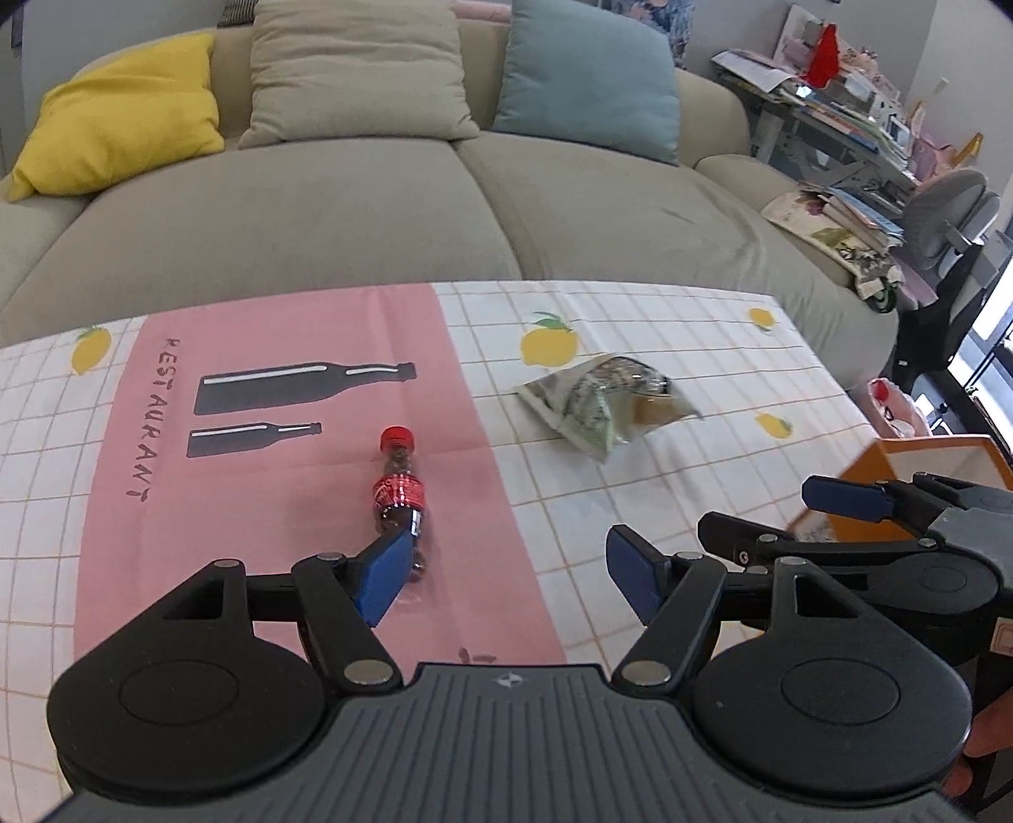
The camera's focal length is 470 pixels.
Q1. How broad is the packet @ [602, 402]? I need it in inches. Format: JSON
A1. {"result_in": 3.4}

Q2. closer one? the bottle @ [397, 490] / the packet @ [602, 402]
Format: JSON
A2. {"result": "bottle"}

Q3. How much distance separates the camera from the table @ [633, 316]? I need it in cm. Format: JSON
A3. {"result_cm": 48.5}

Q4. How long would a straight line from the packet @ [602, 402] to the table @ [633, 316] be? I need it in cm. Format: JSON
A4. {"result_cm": 22.2}

